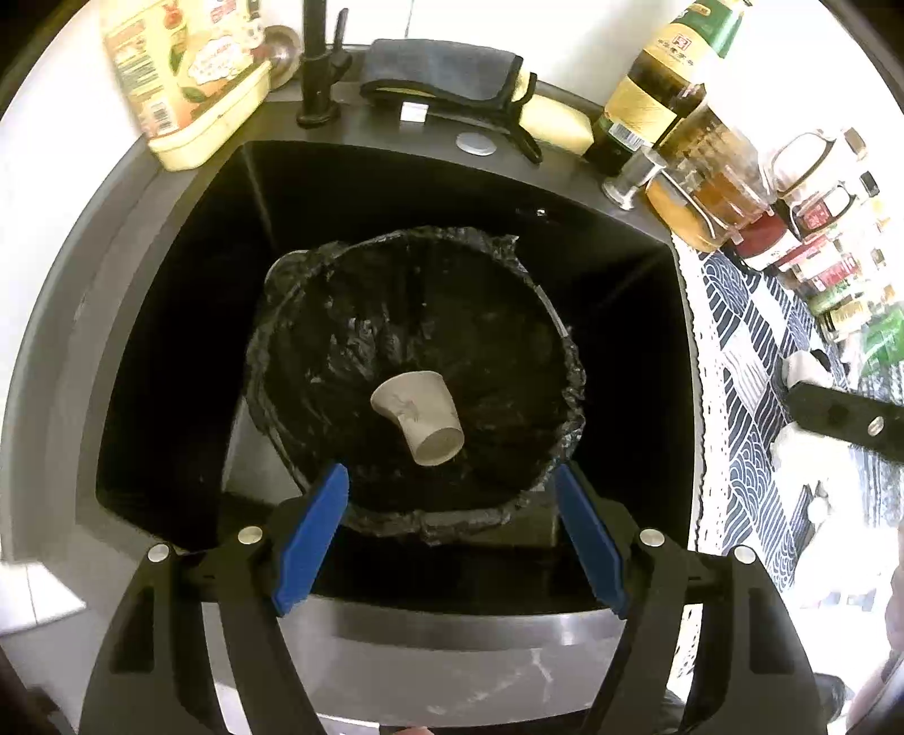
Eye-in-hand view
### Depth estimate for the black bag, please.
[A] 40.5 cm
[B] 28.4 cm
B

### Depth estimate for the paper cup, please.
[A] 31.4 cm
[B] 126.8 cm
[C] 79.6 cm
[D] 50.0 cm
A

### Depth estimate for the black sink, please.
[A] 9.5 cm
[B] 18.9 cm
B

